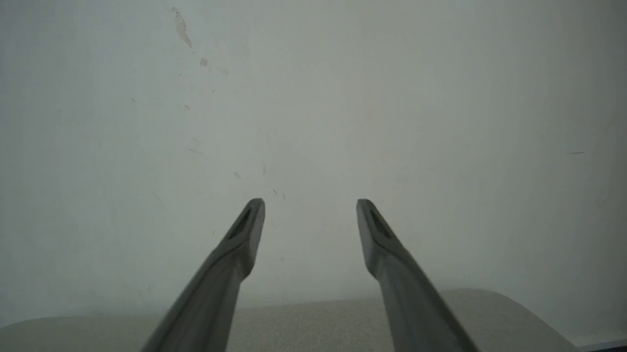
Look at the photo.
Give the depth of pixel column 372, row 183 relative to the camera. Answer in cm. The camera is 51.9 centimetres from pixel column 372, row 183.
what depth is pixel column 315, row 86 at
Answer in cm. Roughly 48.9 centimetres from the viewpoint.
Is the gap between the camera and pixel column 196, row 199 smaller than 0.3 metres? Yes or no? No.
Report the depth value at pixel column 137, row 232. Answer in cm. Approximately 57.1 centimetres.
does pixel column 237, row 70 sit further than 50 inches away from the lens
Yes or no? No.
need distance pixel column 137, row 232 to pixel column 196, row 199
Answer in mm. About 178 millimetres, straight-line.
